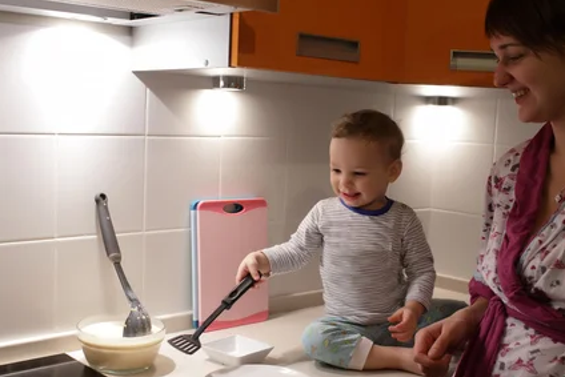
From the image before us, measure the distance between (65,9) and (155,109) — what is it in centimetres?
30

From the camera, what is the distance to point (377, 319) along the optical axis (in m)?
1.50

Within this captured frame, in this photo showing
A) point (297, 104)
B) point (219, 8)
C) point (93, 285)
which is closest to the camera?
point (219, 8)

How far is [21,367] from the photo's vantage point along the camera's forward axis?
133cm

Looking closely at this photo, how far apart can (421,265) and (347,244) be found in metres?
0.15

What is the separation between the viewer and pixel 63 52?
1.38 meters

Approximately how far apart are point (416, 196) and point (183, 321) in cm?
81

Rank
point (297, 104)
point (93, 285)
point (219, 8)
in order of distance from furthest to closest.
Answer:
1. point (297, 104)
2. point (93, 285)
3. point (219, 8)

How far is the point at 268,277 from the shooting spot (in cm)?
160

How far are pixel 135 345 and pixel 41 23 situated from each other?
0.59 m

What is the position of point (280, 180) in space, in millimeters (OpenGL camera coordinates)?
(-5, 19, -1783)

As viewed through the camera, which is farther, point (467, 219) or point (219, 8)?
point (467, 219)

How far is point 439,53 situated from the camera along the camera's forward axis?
5.25 ft

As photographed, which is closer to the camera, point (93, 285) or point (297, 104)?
point (93, 285)

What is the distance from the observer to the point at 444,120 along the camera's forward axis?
6.79ft

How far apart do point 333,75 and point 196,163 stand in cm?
35

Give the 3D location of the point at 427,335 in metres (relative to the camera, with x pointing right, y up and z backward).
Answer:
(0.25, -0.25, -1.31)

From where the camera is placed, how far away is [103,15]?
134 cm

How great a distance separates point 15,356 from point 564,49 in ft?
3.46

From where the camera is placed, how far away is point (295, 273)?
1.84 metres

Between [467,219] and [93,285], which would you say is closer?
[93,285]

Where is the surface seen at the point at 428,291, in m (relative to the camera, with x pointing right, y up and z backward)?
(0.28, -0.20, -1.48)

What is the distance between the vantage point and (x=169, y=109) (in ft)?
5.07
